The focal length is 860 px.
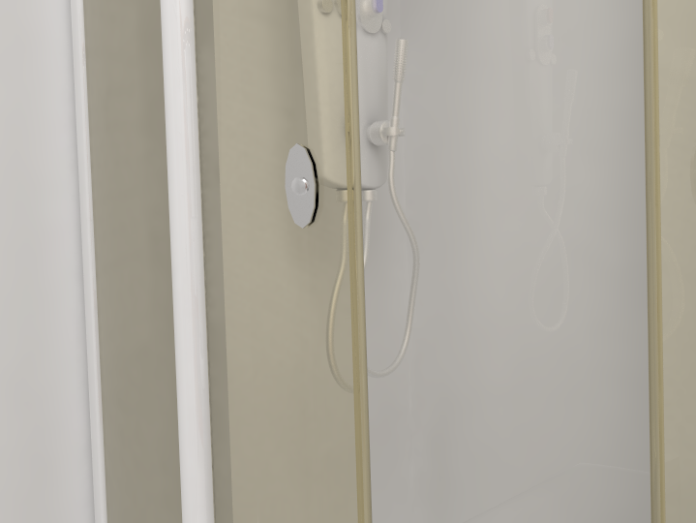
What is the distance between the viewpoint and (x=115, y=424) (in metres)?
1.39

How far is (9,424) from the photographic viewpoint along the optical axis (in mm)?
1392

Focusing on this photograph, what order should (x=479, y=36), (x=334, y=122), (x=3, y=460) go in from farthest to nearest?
(x=479, y=36) > (x=3, y=460) > (x=334, y=122)

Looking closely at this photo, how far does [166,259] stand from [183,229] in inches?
3.2

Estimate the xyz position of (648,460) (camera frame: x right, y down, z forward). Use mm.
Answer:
(593, 393, 1697)

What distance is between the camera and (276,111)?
1130mm

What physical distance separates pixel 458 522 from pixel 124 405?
0.99 meters

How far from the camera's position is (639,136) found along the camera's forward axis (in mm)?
1657

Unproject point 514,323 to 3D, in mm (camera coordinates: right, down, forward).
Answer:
(366, 137, 1885)

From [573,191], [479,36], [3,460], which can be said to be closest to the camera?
[3,460]

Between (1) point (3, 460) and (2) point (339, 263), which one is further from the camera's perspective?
(1) point (3, 460)

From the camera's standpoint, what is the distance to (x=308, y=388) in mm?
1146

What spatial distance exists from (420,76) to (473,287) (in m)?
0.51

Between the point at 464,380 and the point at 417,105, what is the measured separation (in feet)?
2.14

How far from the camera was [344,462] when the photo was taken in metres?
1.14

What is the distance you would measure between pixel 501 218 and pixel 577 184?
20cm

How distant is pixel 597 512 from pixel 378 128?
911 mm

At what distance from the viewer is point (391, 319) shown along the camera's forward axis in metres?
2.04

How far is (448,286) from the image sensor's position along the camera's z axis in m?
2.00

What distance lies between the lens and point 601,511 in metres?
1.78

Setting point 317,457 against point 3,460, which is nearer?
point 317,457

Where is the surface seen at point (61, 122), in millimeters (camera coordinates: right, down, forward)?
(-480, -233, 1441)

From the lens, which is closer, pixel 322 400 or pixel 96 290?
pixel 322 400
